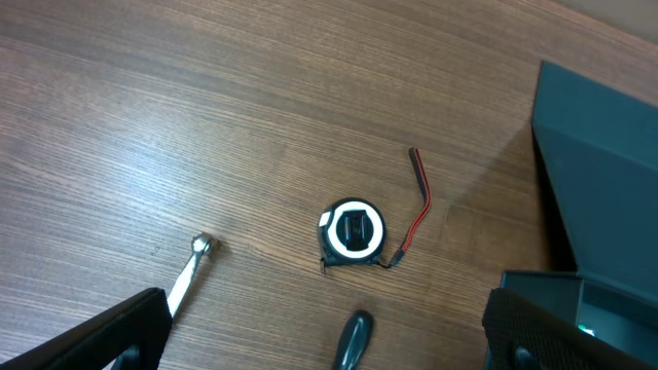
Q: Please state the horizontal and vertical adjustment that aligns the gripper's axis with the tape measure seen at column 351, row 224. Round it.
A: It's 2 centimeters right and 7 centimeters down in the gripper's frame.
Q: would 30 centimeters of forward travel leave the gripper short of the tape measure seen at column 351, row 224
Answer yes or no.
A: no
